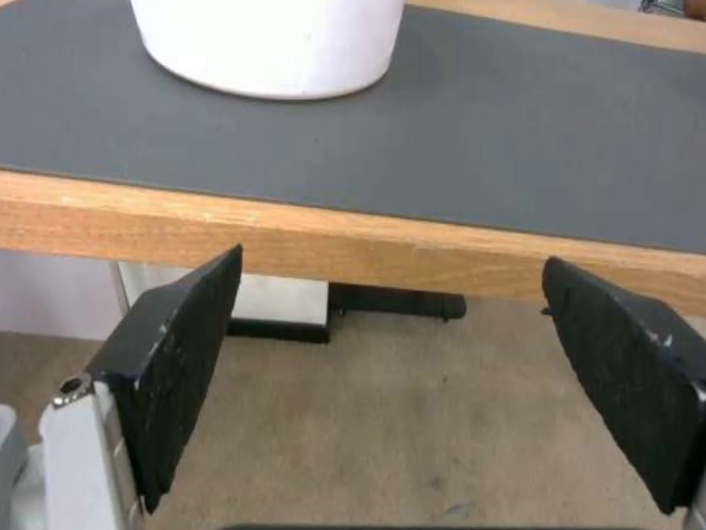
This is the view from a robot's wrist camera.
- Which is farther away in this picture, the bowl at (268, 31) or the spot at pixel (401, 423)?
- The spot at pixel (401, 423)
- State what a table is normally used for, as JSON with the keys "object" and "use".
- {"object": "table", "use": "supporting items on a raised flat surface"}
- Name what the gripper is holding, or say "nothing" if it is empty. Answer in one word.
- nothing
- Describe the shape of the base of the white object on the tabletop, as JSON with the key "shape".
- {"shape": "rounded"}
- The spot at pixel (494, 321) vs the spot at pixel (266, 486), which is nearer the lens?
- The spot at pixel (266, 486)
